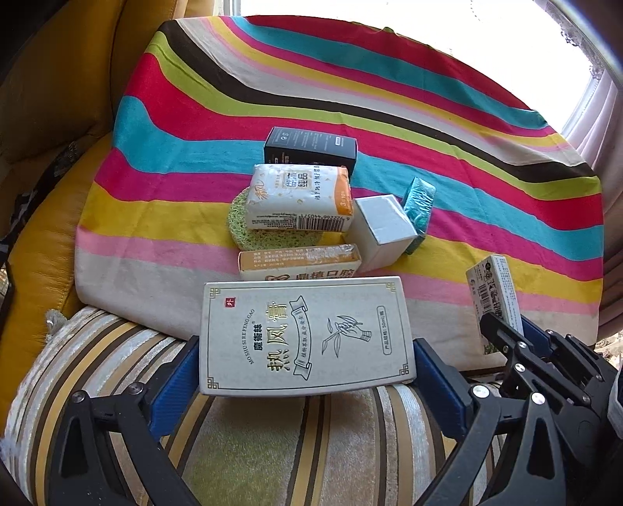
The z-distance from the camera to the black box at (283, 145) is 19 cm.
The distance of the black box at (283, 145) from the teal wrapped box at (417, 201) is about 13 cm.
